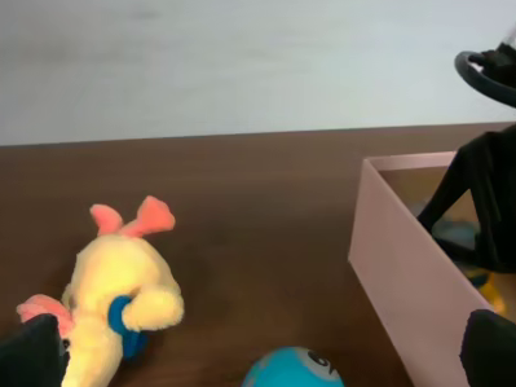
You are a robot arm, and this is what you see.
Question: If I'm looking into the lens and want the yellow plush duck moved next to the blue ball, do I move it to my left or right?
Answer: Left

Question: If a divider were set up midway between the blue ball and the yellow plush duck, which compartment would the yellow plush duck end up in, from the camera's view: right or left?
Answer: Left

